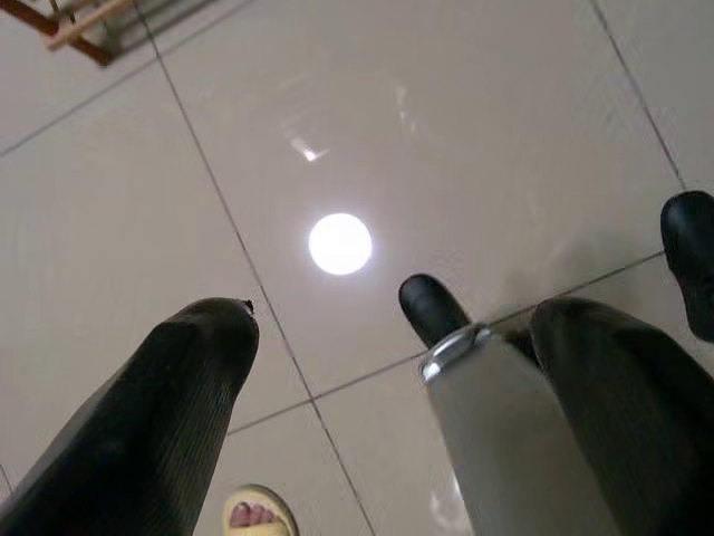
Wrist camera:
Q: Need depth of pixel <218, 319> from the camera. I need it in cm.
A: About 8.1 cm.
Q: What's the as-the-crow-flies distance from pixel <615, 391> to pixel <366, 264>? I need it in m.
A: About 0.604 m.
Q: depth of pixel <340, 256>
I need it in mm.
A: About 682 mm.
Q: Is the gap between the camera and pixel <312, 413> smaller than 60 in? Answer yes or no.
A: Yes.
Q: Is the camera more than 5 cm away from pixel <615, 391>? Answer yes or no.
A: Yes.
